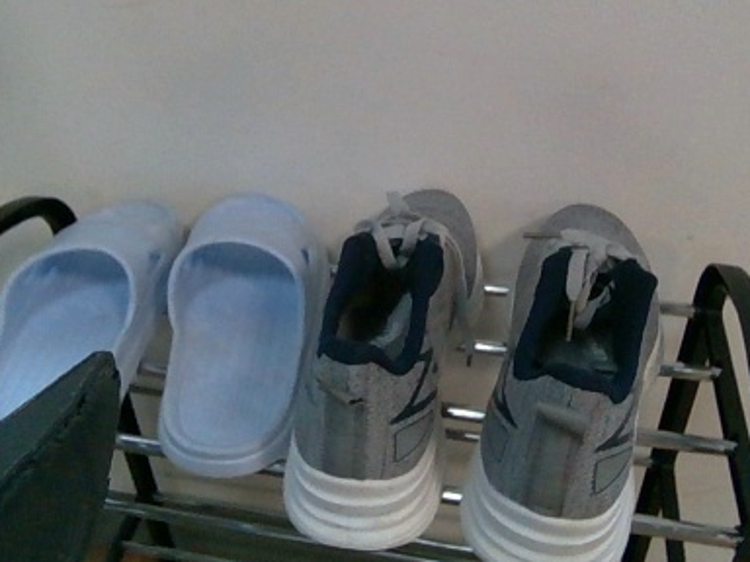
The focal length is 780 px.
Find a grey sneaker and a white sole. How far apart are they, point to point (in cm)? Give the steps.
Grey sneaker: at (549, 490), depth ≈ 35.8 cm
White sole: at (549, 553), depth ≈ 36.6 cm
Difference in the image plane ≈ 3.3 cm
Depth difference = 36.6 - 35.8 = 0.8 cm
Distance = √(difference in the image plane² + depth difference²) = √(3.3² + 0.8²) = 3.4 cm
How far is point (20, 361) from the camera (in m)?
0.476
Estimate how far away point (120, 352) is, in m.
0.480
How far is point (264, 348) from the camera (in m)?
0.493
